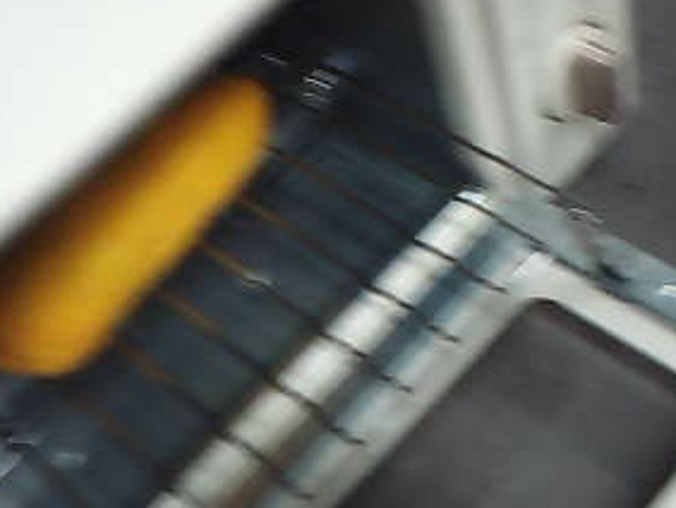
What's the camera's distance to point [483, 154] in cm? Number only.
40.0
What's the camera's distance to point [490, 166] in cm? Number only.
41.2
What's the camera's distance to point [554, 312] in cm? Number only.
43.3
